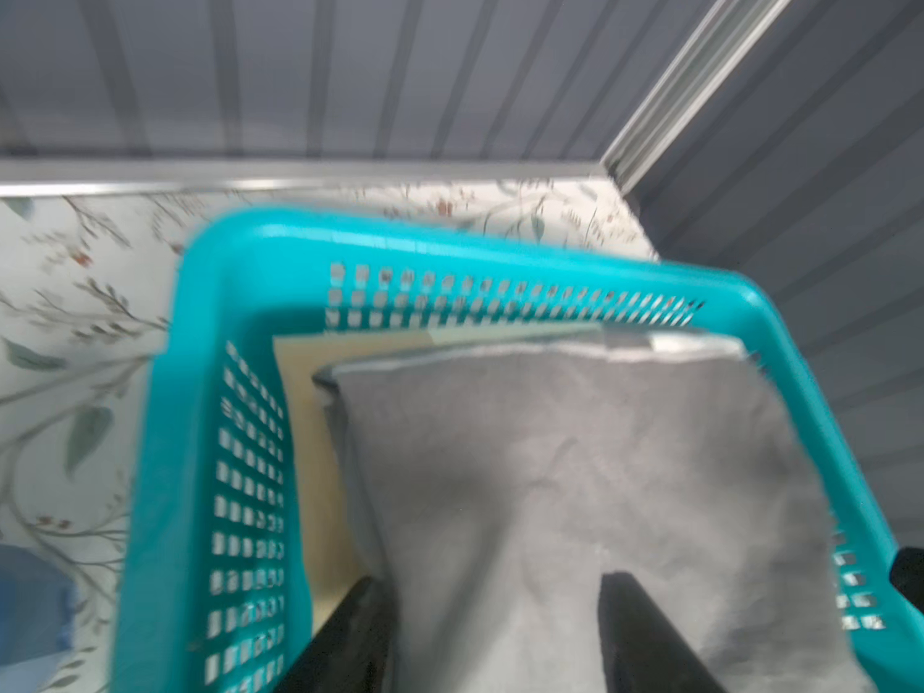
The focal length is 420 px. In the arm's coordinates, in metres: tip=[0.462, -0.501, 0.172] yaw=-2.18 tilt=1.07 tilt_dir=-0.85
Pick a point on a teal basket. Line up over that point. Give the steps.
Teal basket: pixel (282, 271)
Where the gripper would land: (429, 602)
Gap right in the image ≈ -0.070 m
Gap up in the image ≈ 0.114 m
Image right, in the arm's axes = (cos(yaw), sin(yaw)) = (cos(-2.18), sin(-2.18)) = (-0.572, -0.820)
Image up, in the arm's axes = (-sin(yaw), cos(yaw)) = (0.820, -0.572)
Move = gap right * image right + gap up * image up = -0.070 * (-0.572, -0.820) + 0.114 * (0.820, -0.572) = (0.134, -0.008) m
Target = tip + move = (0.462, -0.501) + (0.134, -0.008) = (0.596, -0.509) m
Distance to move = sqrt(0.134^2 + (-0.008)^2) = 0.134 m
Lined up before moving (within 0.02 m)? 0.134 >= 0.02, so no
